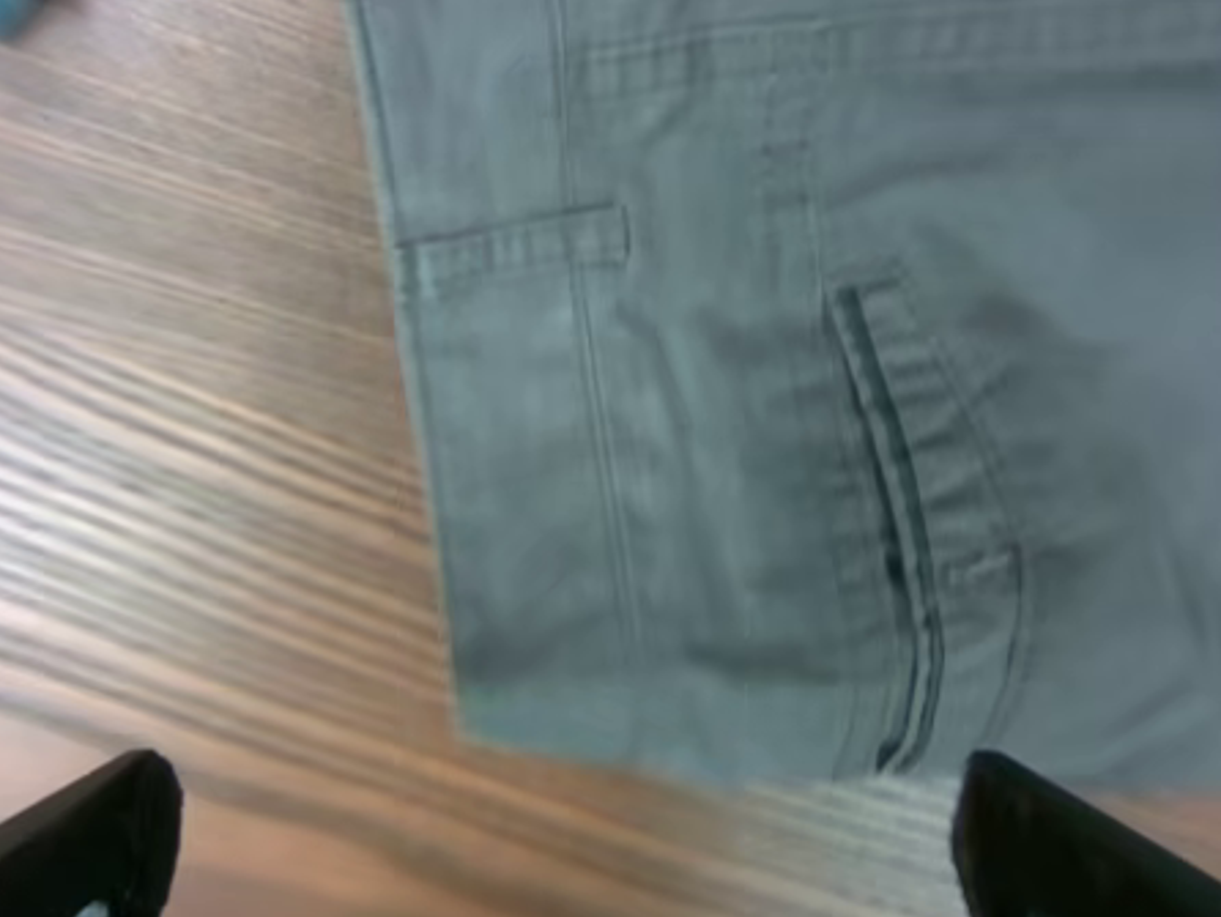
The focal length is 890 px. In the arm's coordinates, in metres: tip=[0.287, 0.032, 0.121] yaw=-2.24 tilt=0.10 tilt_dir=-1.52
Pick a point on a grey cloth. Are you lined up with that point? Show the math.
Grey cloth: at (918, 283)
Going straight down, the gripper lands at: (528, 403)
Error right in the image ≈ 0.098 m
Error up in the image ≈ 0.029 m
Image right, in the arm's axes = (cos(yaw), sin(yaw)) = (cos(-2.24), sin(-2.24)) = (-0.620, -0.784)
Image up, in the arm's axes = (-sin(yaw), cos(yaw)) = (0.784, -0.620)
Move = error right × image right + error up × image up = 0.098 × (-0.620, -0.784) + 0.029 × (0.784, -0.620) = (-0.038, -0.095) m
New position = tip + move = (0.287, 0.032) + (-0.038, -0.095) = (0.249, -0.063) m
Distance to move = √((-0.038)² + (-0.095)²) = 0.102 m
Lined up (within 0.02 m)? 0.102 ≥ 0.02, so no
